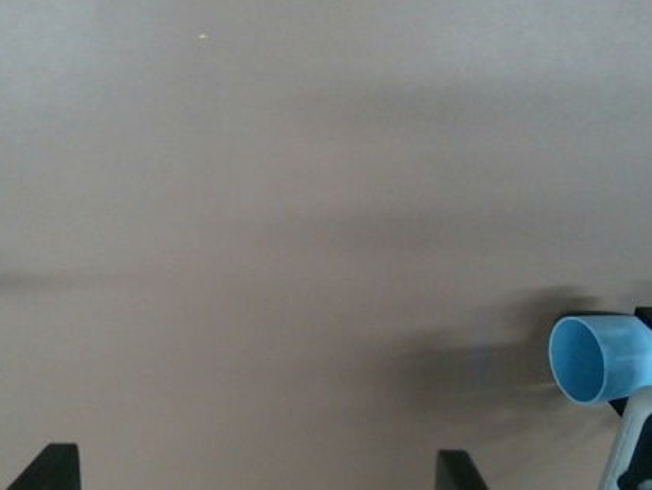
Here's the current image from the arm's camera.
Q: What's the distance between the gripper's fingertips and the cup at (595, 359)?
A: ~42.6 cm
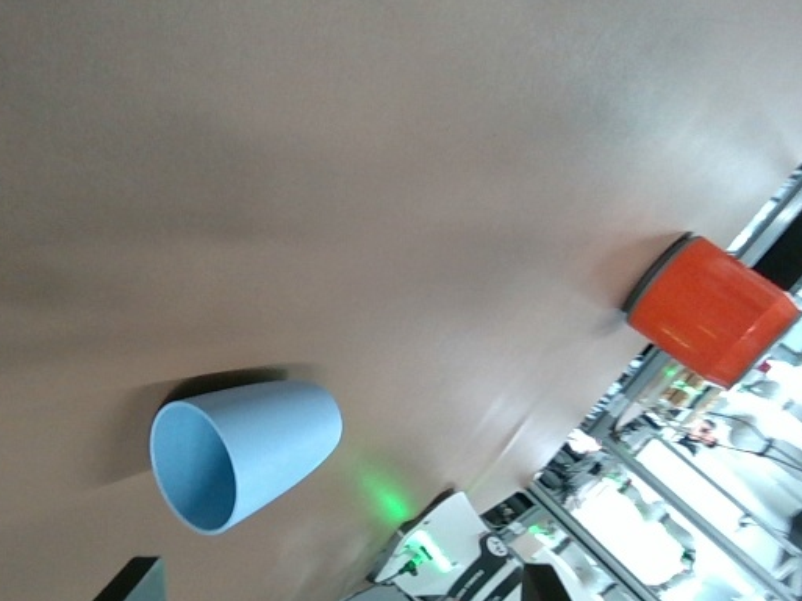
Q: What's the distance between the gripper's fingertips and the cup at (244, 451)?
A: ~18.4 cm
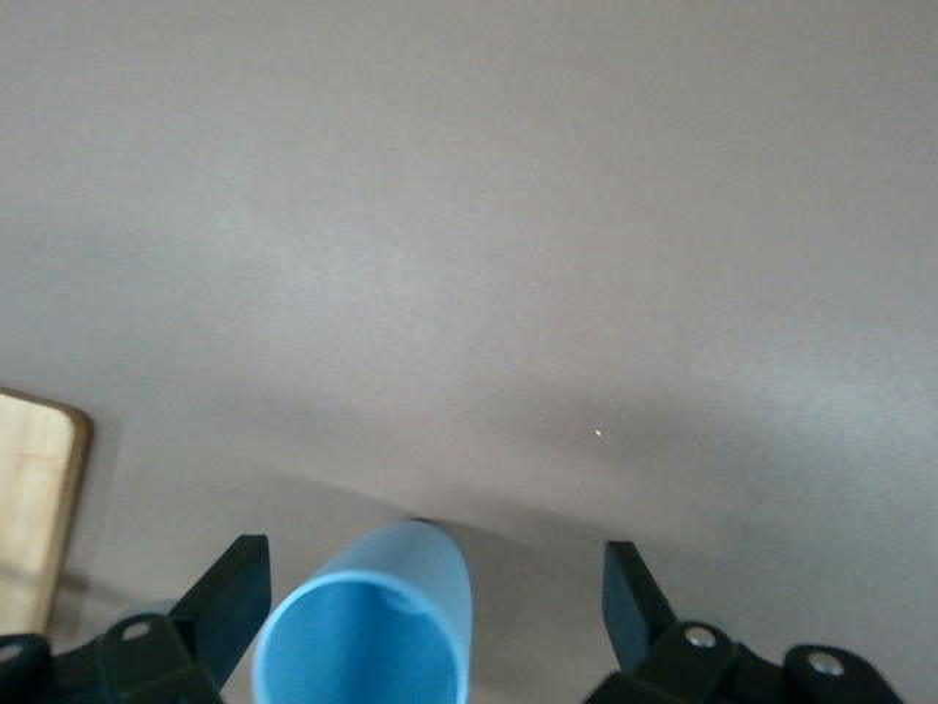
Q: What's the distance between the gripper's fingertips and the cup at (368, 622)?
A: ~14.5 cm
